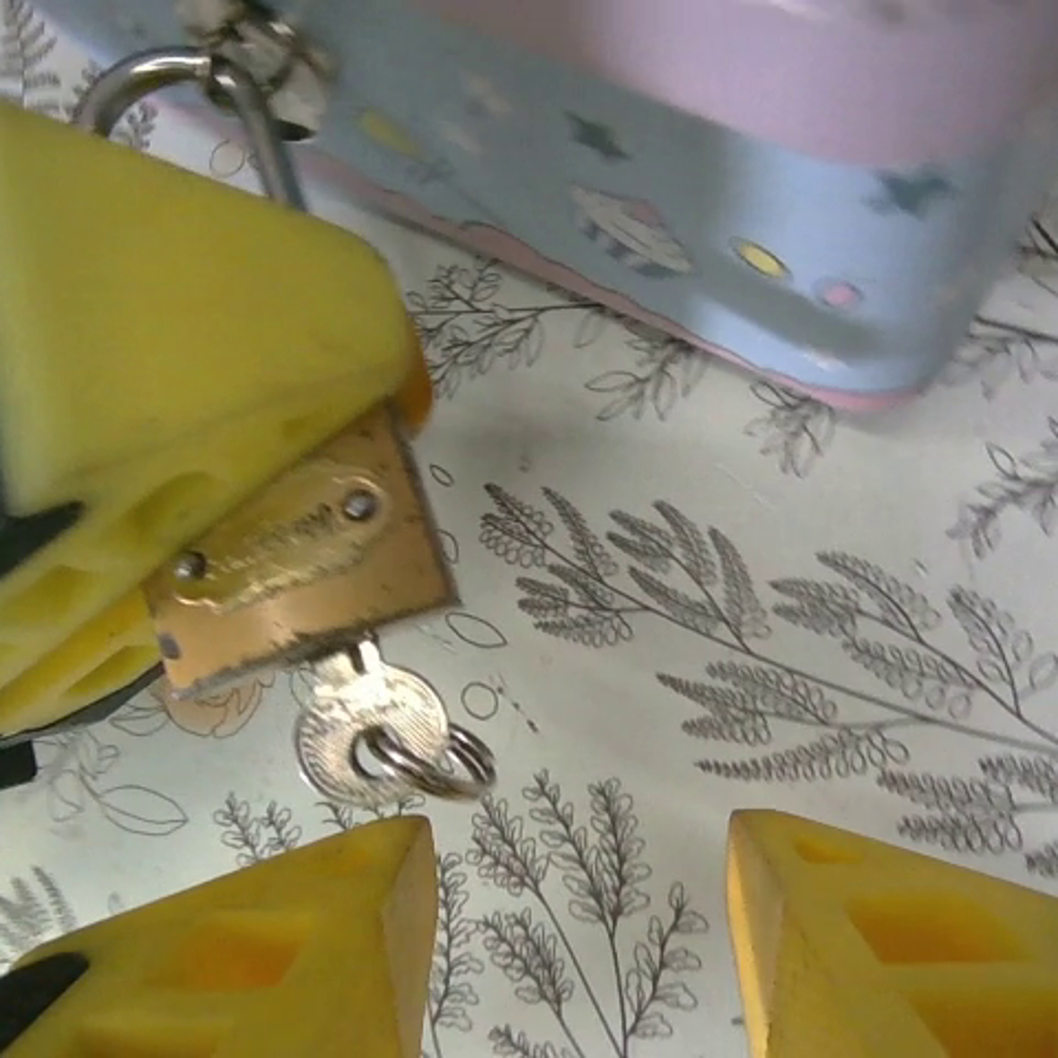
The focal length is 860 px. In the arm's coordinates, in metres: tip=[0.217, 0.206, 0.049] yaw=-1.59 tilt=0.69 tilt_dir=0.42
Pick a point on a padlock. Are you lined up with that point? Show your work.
Padlock: at (303, 578)
Where the gripper would land if lowered vertically: (662, 809)
Gap right in the picture ≈ -0.021 m
Gap up in the picture ≈ 0.030 m
Picture right, in the arm's axes = (cos(yaw), sin(yaw)) = (cos(-1.59), sin(-1.59)) = (-0.019, -1.000)
Picture up, in the arm's axes = (-sin(yaw), cos(yaw)) = (1.000, -0.019)
Move = gap right * picture right + gap up * picture up = -0.021 * (-0.019, -1.000) + 0.030 * (1.000, -0.019) = (0.030, 0.020) m
Target = tip + move = (0.217, 0.206) + (0.030, 0.020) = (0.247, 0.226) m
Length of the move = sqrt(0.030^2 + 0.020^2) = 0.036 m
Lined up (within 0.02 m)? 0.036 >= 0.02, so no
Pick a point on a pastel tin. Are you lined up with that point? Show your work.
Pastel tin: at (785, 179)
Where the gripper would land if lowered vertically: (662, 809)
Gap right in the picture ≈ 0.028 m
Gap up in the picture ≈ 0.065 m
Picture right, in the arm's axes = (cos(yaw), sin(yaw)) = (cos(-1.59), sin(-1.59)) = (-0.019, -1.000)
Picture up, in the arm's axes = (-sin(yaw), cos(yaw)) = (1.000, -0.019)
Move = gap right * picture right + gap up * picture up = 0.028 * (-0.019, -1.000) + 0.065 * (1.000, -0.019) = (0.064, -0.029) m
Target = tip + move = (0.217, 0.206) + (0.064, -0.029) = (0.281, 0.177) m
Length of the move = sqrt(0.064^2 + (-0.029)^2) = 0.070 m
Lined up (within 0.02 m)? 0.070 >= 0.02, so no
